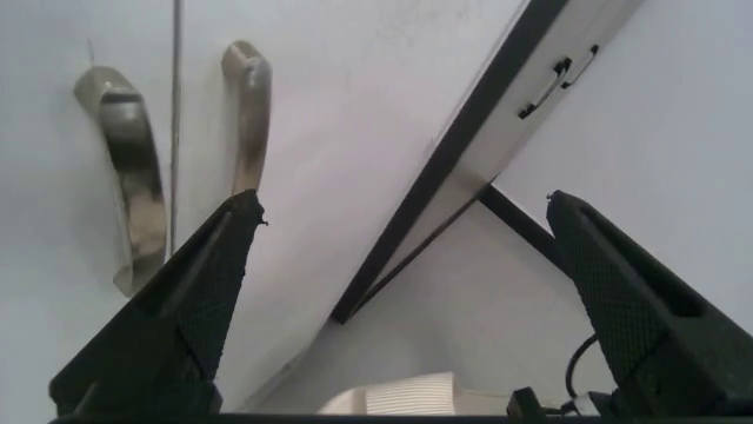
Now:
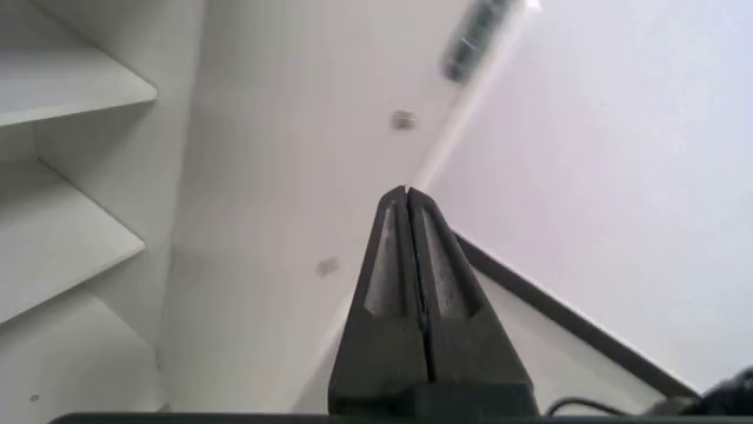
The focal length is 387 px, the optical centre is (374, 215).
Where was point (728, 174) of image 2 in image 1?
out of view
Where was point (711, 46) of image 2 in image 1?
out of view
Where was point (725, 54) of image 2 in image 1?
out of view
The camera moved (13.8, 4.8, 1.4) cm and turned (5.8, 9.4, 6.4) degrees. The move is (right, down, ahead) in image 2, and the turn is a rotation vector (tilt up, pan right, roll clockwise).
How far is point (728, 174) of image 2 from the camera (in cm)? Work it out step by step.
In image 1: out of view, so can't triangulate
Depth by eye ≈ 66.5 cm
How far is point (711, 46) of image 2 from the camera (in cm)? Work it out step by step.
In image 1: out of view, so can't triangulate
Depth by eye ≈ 61.2 cm
